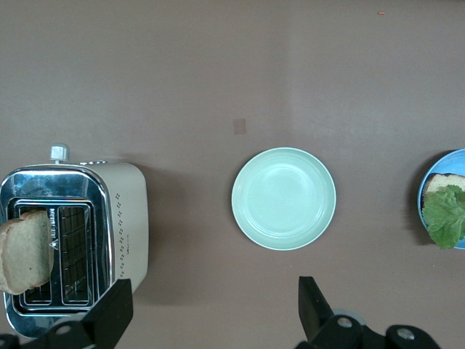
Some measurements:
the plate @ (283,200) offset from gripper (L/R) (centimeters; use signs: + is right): 10.5
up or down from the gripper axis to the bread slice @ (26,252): down
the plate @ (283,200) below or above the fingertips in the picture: above
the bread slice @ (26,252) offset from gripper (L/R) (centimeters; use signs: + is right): -26.4
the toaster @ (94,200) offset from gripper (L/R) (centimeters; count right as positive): -17.8
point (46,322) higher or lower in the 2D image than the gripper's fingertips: lower
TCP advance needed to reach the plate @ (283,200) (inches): 15.3
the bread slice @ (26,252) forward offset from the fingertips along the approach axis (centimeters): 19.9
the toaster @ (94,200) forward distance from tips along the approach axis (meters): 0.213
